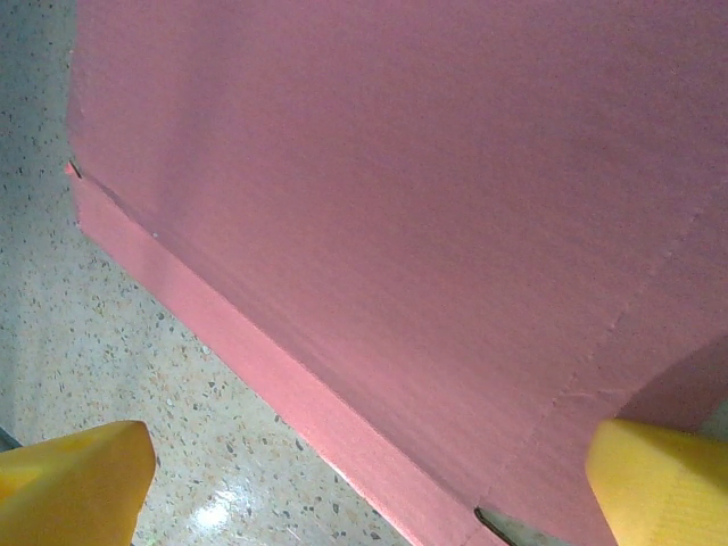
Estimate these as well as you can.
the paper box at (398, 205) distance along gripper axis = 3.9 cm.
hand lateral shift for the paper box at (398, 205) = Right 0.7 cm.
wrist frame vert delta from the tool axis to the paper box at (398, 205) = Up 3.9 cm.
